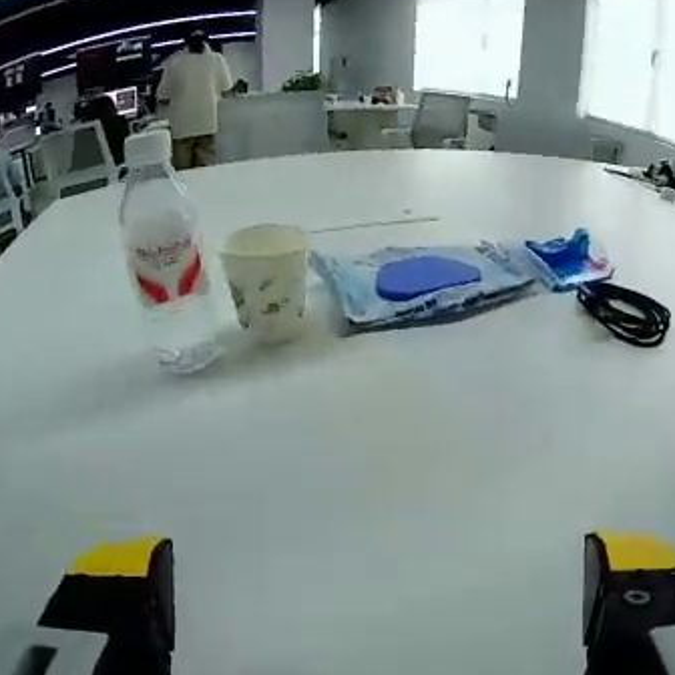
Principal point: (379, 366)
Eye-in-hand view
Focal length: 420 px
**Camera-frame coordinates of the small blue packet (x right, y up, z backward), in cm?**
[23.6, 12.1, -48.0]

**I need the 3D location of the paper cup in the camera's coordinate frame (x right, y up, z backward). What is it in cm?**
[-8.3, 5.3, -29.5]

